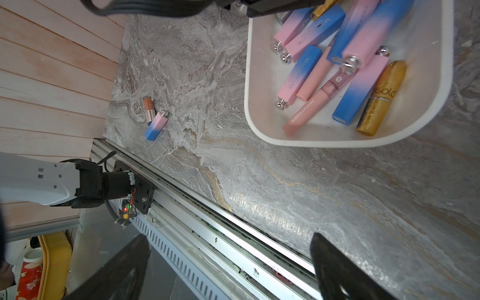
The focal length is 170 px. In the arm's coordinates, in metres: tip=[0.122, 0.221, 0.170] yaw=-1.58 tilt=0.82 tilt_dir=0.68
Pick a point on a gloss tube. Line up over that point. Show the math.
Gloss tube: at (308, 110)
Going straight down, the gripper lands at: (298, 203)
Gap right in the picture ≈ 0.021 m
Gap up in the picture ≈ 0.111 m
Picture right, in the arm's axes = (cos(yaw), sin(yaw)) = (cos(-1.58), sin(-1.58)) = (-0.009, -1.000)
Picture up, in the arm's axes = (-sin(yaw), cos(yaw)) = (1.000, -0.009)
Move = gap right × picture right + gap up × picture up = 0.021 × (-0.009, -1.000) + 0.111 × (1.000, -0.009) = (0.111, -0.022) m
Goal = tip + move = (0.122, 0.221) + (0.111, -0.022) = (0.233, 0.199) m
Distance to move = √(0.111² + (-0.022)²) = 0.113 m
Lined up already (within 0.02 m)? 0.113 ≥ 0.02, so no
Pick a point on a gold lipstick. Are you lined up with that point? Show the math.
Gold lipstick: at (381, 98)
Going straight down, the gripper lands at: (298, 203)
Gap right in the picture ≈ 0.092 m
Gap up in the picture ≈ 0.109 m
Picture right, in the arm's axes = (cos(yaw), sin(yaw)) = (cos(-1.58), sin(-1.58)) = (-0.009, -1.000)
Picture up, in the arm's axes = (-sin(yaw), cos(yaw)) = (1.000, -0.009)
Move = gap right × picture right + gap up × picture up = 0.092 × (-0.009, -1.000) + 0.109 × (1.000, -0.009) = (0.108, -0.093) m
Goal = tip + move = (0.122, 0.221) + (0.108, -0.093) = (0.230, 0.128) m
Distance to move = √(0.108² + (-0.093)²) = 0.143 m
Lined up (within 0.02 m)? 0.143 ≥ 0.02, so no
